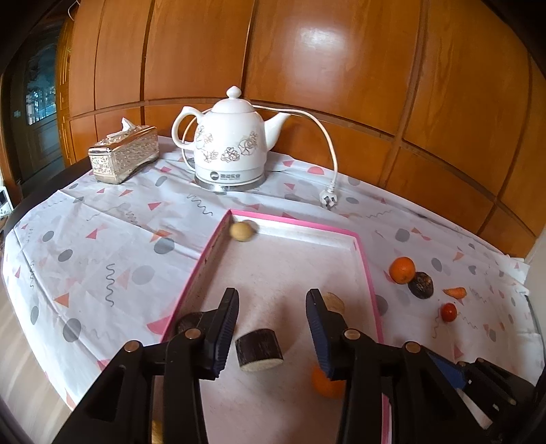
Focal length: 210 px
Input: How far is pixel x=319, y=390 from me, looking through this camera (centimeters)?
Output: 13.1 cm
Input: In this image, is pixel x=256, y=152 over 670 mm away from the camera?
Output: no
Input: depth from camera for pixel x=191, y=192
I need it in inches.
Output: 13.9 in
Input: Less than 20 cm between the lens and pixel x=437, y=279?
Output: no
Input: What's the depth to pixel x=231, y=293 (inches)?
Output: 4.4 in
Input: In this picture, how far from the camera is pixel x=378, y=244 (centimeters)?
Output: 31.0 cm
